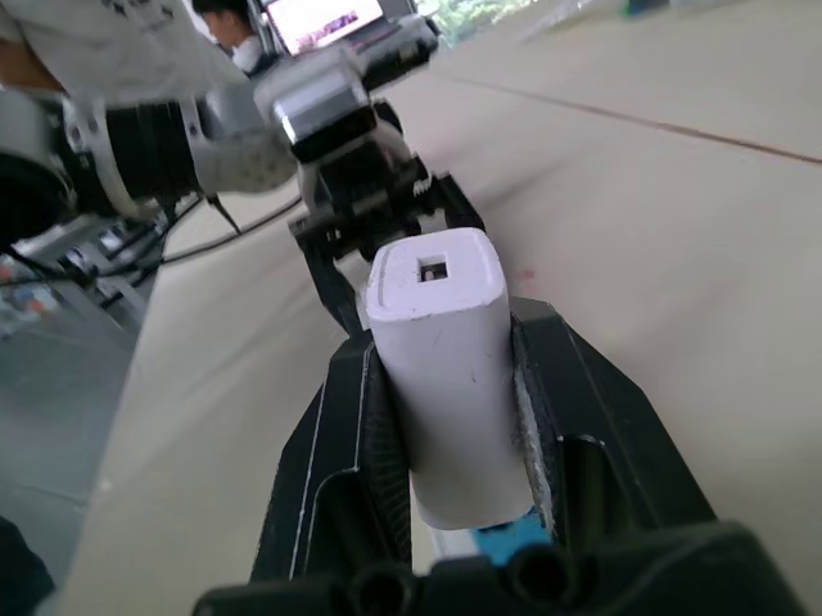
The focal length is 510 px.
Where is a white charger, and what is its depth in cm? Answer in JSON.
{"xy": [447, 385], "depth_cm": 7.8}
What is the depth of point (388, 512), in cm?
6.7
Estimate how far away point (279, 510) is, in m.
0.062
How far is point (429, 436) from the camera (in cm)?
8.2
